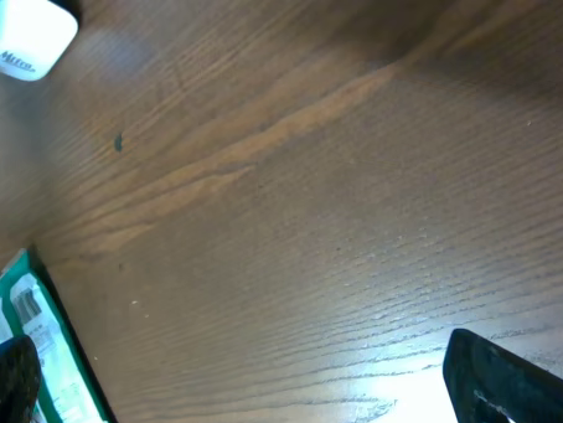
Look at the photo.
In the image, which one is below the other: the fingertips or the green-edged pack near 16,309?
The fingertips appear below the green-edged pack near 16,309 in the image.
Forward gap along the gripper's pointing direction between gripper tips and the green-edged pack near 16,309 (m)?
0.279 metres forward.
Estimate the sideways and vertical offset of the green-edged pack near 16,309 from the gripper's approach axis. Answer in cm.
The alignment correction needed for the green-edged pack near 16,309 in gripper coordinates is 23.7 centimetres left and 19.4 centimetres down.
